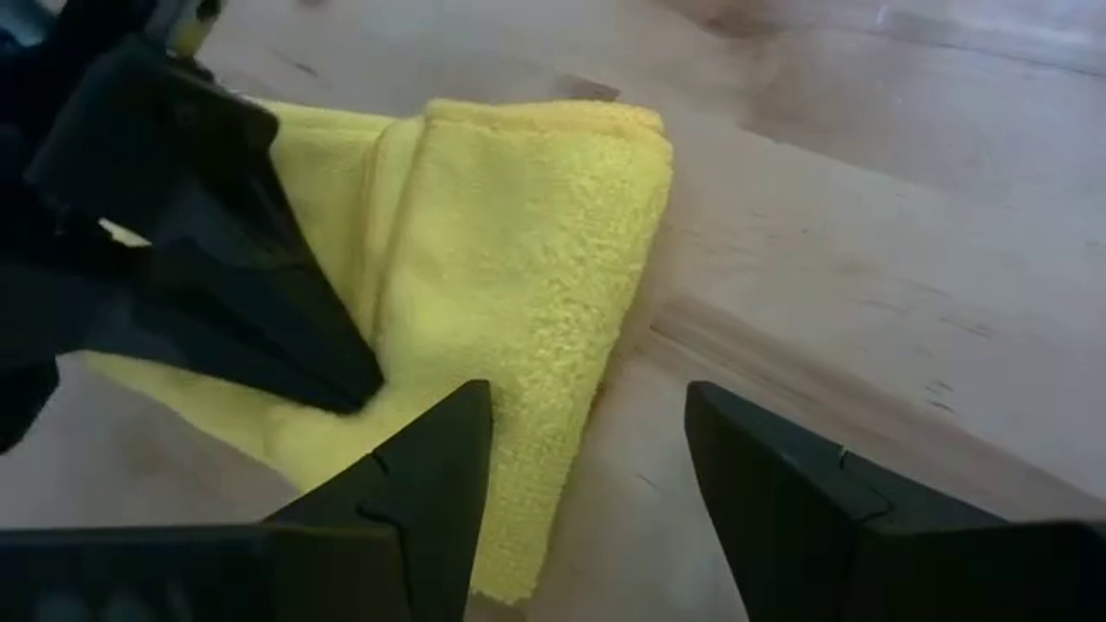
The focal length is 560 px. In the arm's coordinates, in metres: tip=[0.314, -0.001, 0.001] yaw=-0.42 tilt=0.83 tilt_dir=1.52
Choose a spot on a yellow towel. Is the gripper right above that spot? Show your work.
Yellow towel: pixel (477, 208)
Going straight down, the gripper lands at: (626, 420)
Error right in the picture ≈ -0.025 m
Error up in the picture ≈ 0.044 m
Picture right, in the arm's axes = (cos(yaw), sin(yaw)) = (cos(-0.42), sin(-0.42)) = (0.913, -0.408)
Picture up, in the arm's axes = (-sin(yaw), cos(yaw)) = (0.408, 0.913)
Move = error right × picture right + error up × picture up = -0.025 × (0.913, -0.408) + 0.044 × (0.408, 0.913) = (-0.005, 0.050) m
Goal = tip + move = (0.314, -0.001) + (-0.005, 0.050) = (0.309, 0.049) m
Distance to move = √((-0.005)² + 0.050²) = 0.050 m
Lined up (within 0.02 m)? 0.050 ≥ 0.02, so no
